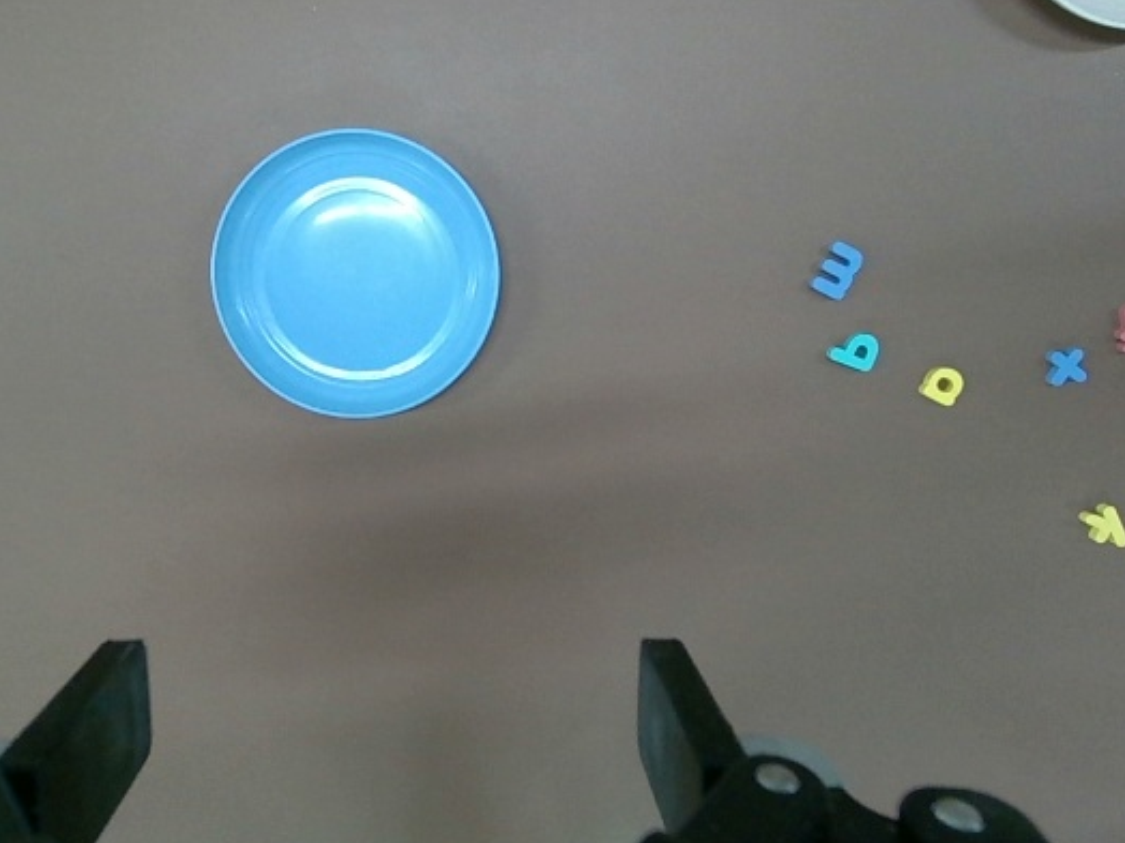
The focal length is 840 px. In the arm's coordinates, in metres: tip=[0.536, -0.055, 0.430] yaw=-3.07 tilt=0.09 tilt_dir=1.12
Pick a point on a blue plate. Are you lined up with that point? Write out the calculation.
Blue plate: pixel (353, 271)
Going straight down, the gripper lands at: (462, 331)
Offset right in the picture ~ -0.076 m
Offset up in the picture ~ 0.043 m
Picture right, in the arm's axes = (cos(yaw), sin(yaw)) = (cos(-3.07), sin(-3.07)) = (-0.997, -0.072)
Picture up, in the arm's axes = (-sin(yaw), cos(yaw)) = (0.072, -0.997)
Move = offset right * picture right + offset up * picture up = -0.076 * (-0.997, -0.072) + 0.043 * (0.072, -0.997) = (0.079, -0.037) m
New position = tip + move = (0.536, -0.055) + (0.079, -0.037) = (0.615, -0.092) m
Length of the move = sqrt(0.079**2 + (-0.037)**2) = 0.087 m
Lined up (within 0.02 m)? 0.087 >= 0.02, so no
